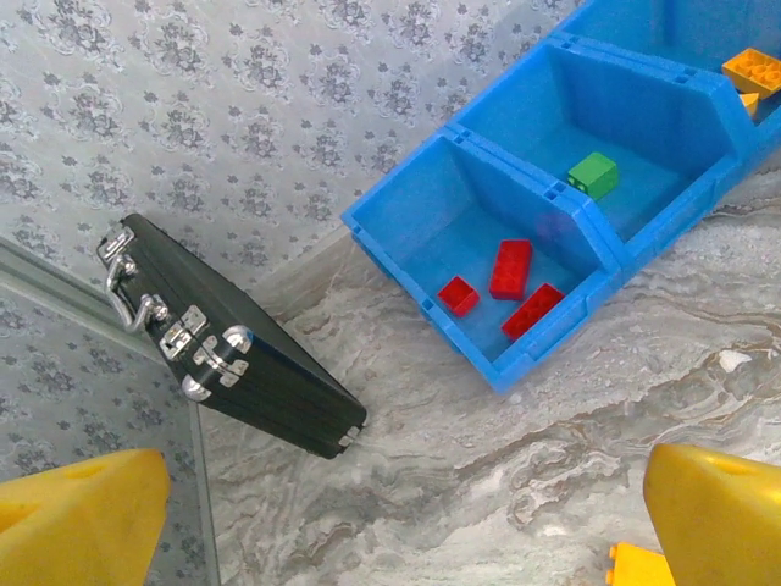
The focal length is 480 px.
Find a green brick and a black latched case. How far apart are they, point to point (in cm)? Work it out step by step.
Green brick: at (594, 176), depth ≈ 49.5 cm
Black latched case: at (234, 363), depth ≈ 34.7 cm
Offset across the image ≈ 36.6 cm
Depth offset = 49.5 − 34.7 = 14.8 cm
Distance = √(offset across the image² + depth offset²) = √(36.6² + 14.8²) = 39.5 cm
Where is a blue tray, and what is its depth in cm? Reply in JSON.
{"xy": [625, 84], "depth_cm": 46.2}
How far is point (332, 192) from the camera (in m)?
0.673
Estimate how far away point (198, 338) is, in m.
0.358
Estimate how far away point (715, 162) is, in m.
0.437
